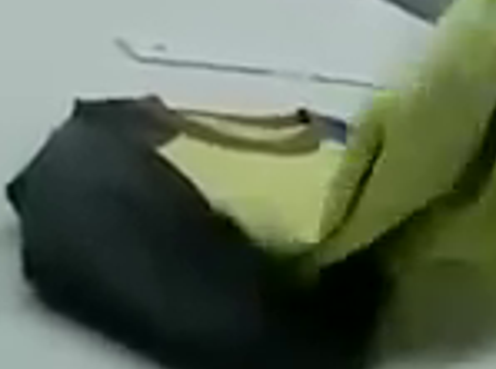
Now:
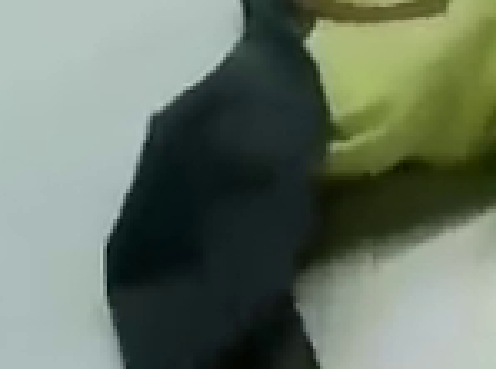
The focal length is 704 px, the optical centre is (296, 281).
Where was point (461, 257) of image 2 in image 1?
hidden
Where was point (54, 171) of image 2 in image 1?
out of view
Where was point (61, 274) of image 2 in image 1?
out of view
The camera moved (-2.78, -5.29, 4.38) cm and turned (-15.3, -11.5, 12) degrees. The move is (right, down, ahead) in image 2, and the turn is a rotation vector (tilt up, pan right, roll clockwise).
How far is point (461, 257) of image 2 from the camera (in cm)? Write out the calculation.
Match in image 1: hidden, so can't triangulate
Estimated depth ~ 23.9 cm
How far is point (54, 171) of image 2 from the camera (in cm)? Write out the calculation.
Match in image 1: out of view, so can't triangulate
Estimated depth ~ 26.6 cm
